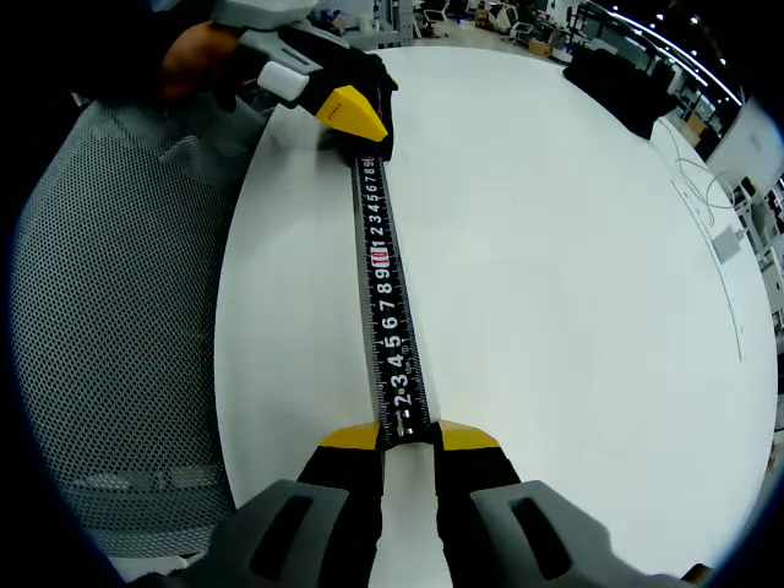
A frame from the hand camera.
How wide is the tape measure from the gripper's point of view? 23 mm
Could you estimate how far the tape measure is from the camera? The depth is 129 mm.
